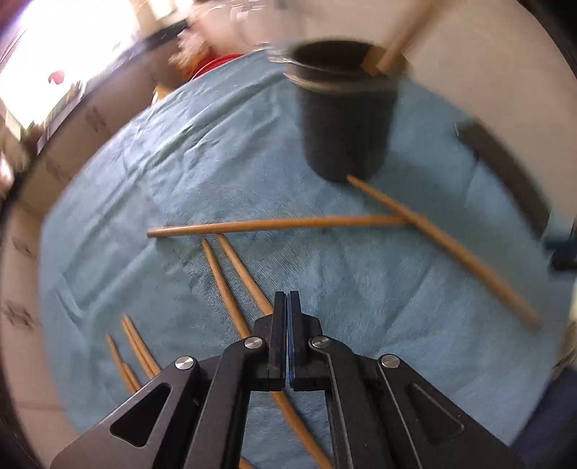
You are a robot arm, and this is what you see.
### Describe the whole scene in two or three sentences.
Several thin, light brown sticks are scattered across a blue-grey surface, with a dark cup standing near the far side. Black gripper parts with visible screws reach in from the bottom of the view. The area beyond the surface is pale and out of focus.

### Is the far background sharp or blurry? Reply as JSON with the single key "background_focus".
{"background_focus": "blurry"}

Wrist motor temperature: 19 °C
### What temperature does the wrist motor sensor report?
The wrist motor sensor reports 19 °C.

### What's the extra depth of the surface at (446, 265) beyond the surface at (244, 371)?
6.8 centimeters

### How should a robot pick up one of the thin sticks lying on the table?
Grip it gently across its narrow width near the middle so that it doesn't snap or roll away.

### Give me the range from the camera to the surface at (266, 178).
18.8 centimeters

